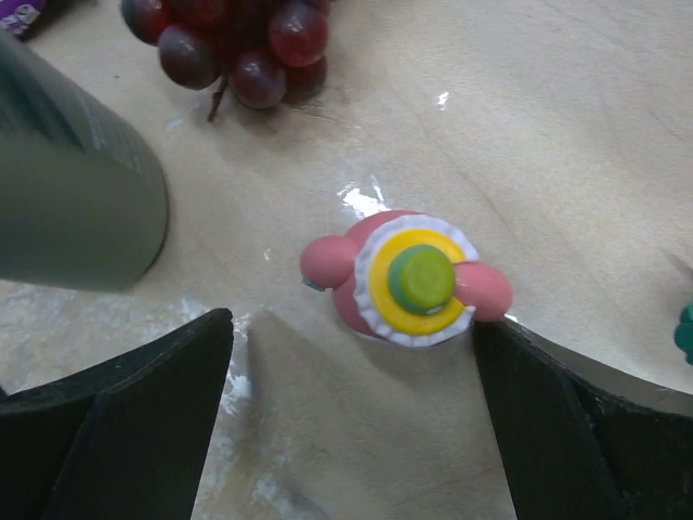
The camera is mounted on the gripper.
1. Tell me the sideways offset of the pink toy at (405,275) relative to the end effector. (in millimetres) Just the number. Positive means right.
13
